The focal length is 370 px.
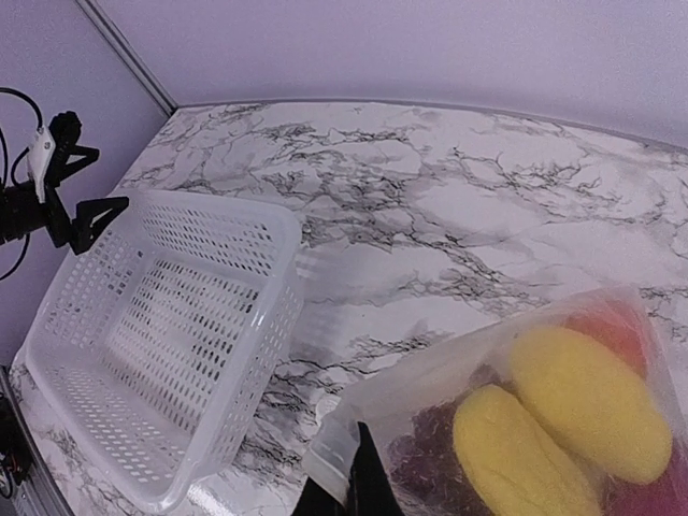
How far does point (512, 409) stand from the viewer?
0.16 m

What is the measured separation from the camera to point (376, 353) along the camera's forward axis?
1.038ft

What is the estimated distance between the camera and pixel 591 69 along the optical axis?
30.7 centimetres

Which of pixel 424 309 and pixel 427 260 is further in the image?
pixel 427 260

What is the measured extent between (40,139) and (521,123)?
0.53m

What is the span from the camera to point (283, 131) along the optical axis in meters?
0.54

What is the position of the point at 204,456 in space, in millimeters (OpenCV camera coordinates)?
(-88, 136, 214)

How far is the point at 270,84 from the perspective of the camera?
599 millimetres

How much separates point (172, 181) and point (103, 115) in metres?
0.32

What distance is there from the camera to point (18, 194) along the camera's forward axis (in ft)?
0.94

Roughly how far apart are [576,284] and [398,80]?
354 millimetres

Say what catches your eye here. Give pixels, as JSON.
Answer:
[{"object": "bag", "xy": [430, 376]}]

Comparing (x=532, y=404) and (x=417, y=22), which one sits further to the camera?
(x=417, y=22)

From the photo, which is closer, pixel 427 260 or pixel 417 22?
pixel 427 260

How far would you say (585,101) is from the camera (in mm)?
343

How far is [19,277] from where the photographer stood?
0.59m

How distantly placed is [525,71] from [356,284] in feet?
1.04

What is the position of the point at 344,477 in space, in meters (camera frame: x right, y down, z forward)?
(0.002, 0.047, 0.068)
